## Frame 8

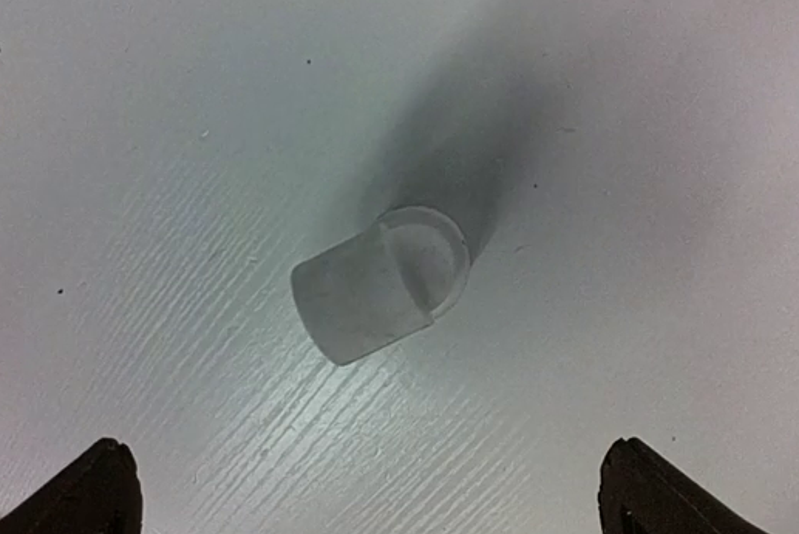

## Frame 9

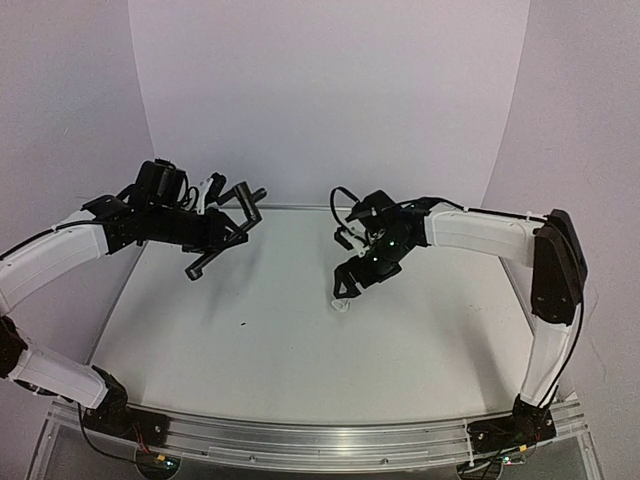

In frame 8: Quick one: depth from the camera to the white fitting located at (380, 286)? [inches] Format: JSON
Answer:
{"result_in": 5.6}
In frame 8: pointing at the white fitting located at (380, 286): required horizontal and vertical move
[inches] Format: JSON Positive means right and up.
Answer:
{"right_in": -0.1, "up_in": 0.2}
